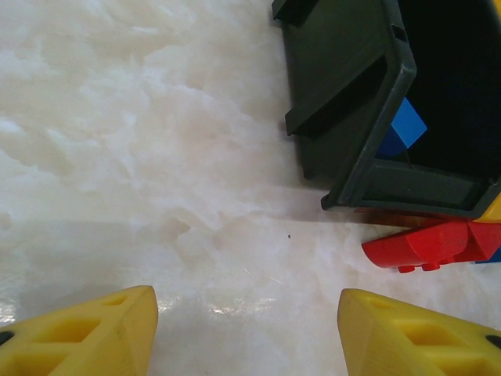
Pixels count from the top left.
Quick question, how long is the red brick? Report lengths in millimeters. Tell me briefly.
64 mm end to end.
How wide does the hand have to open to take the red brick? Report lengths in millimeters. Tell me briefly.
Around 19 mm across.
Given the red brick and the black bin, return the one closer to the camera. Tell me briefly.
The black bin, by the look of it.
